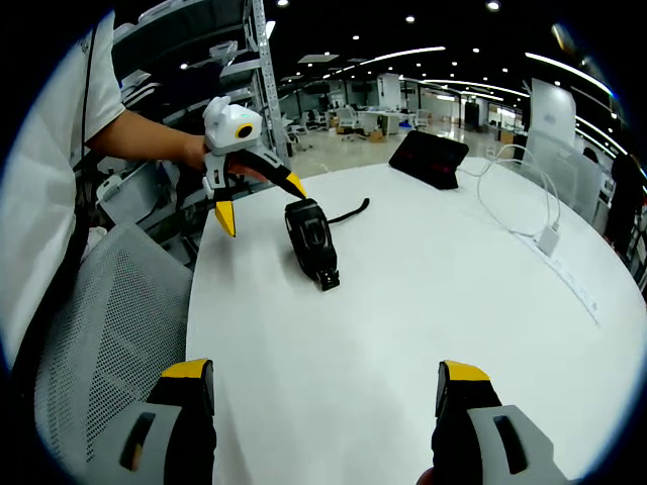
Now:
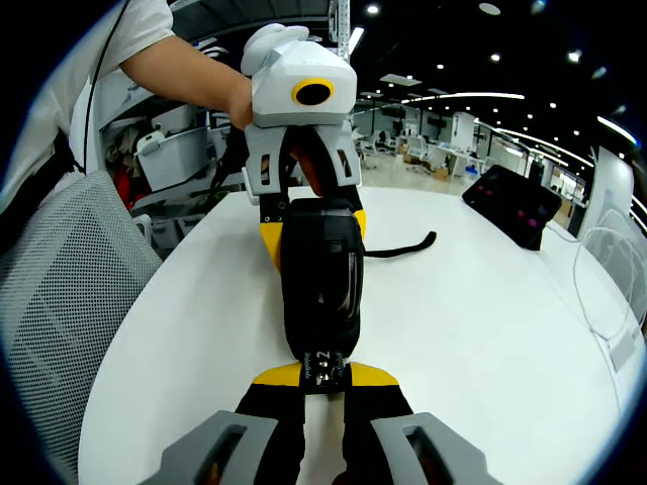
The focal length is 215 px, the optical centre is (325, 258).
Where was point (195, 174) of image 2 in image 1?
[156, 204]
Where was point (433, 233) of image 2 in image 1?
[367, 199]
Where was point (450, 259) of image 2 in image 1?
[381, 212]
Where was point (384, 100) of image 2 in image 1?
[306, 80]
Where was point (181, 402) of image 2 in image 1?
[261, 329]
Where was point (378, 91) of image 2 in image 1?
[298, 73]
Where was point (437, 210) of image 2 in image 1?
[368, 180]
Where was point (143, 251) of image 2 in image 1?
[176, 269]
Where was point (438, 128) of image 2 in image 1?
[364, 93]
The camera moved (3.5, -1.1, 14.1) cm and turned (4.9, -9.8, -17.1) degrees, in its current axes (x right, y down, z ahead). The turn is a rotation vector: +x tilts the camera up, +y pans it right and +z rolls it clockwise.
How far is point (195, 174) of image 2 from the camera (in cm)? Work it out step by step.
Same point in image 1: (156, 204)
Lens distortion: too large to triangulate
Estimated depth ≈ 95.3 cm
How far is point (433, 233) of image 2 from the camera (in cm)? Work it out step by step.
Same point in image 1: (367, 199)
Lens distortion: too large to triangulate
Estimated depth ≈ 25.7 cm
